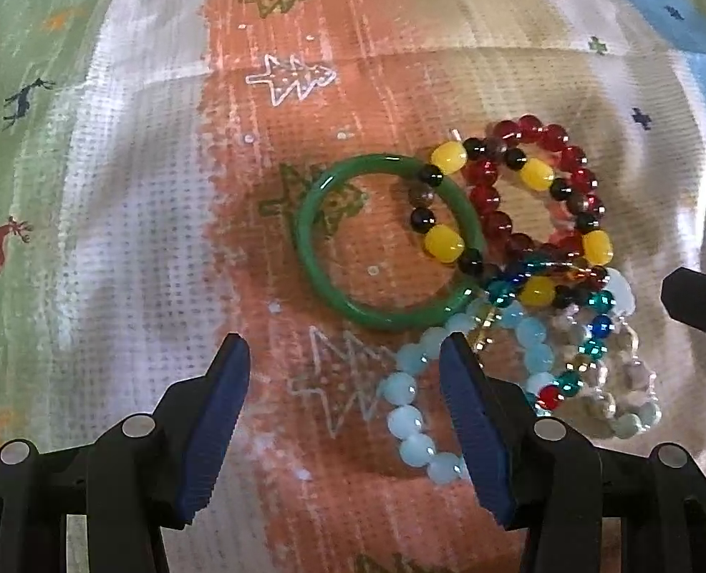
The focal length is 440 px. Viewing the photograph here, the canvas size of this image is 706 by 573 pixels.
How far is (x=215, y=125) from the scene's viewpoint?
0.175 m

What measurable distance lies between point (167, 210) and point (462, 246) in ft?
0.373

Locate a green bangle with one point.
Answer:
[328,257]

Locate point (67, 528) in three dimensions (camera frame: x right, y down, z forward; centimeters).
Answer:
(-10.0, 9.1, 11.6)

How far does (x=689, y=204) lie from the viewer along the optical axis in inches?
7.22

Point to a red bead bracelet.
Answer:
(564, 154)

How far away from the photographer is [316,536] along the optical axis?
13.0cm

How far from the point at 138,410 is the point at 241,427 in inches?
1.45

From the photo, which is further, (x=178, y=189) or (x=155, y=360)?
(x=178, y=189)

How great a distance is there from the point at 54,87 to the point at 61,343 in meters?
0.137

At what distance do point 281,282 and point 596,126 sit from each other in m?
0.176

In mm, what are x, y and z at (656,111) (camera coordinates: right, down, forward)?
(183, -98, 202)

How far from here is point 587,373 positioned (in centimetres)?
15.1

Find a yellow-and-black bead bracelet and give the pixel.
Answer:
(444, 240)

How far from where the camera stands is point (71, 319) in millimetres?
141

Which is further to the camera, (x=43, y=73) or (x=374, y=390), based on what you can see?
(x=43, y=73)

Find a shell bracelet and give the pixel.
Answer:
(632, 412)

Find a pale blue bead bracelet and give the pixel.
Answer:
(407, 422)

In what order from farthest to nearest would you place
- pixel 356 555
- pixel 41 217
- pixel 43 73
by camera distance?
pixel 43 73, pixel 41 217, pixel 356 555

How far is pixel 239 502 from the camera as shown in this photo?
130 mm

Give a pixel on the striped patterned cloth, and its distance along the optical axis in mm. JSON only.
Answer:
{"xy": [0, 137], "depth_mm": 161}

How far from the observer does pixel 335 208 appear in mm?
170

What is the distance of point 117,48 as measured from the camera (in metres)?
0.186
